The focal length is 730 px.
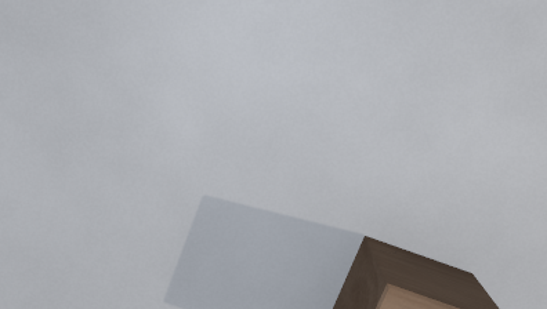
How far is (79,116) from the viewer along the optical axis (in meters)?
0.197

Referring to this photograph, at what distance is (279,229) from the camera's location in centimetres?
20.8

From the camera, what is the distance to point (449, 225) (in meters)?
0.210

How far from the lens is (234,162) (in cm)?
20.2

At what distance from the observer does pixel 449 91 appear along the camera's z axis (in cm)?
20.0

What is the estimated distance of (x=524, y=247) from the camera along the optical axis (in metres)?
0.213

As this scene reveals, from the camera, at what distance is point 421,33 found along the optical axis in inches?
7.71
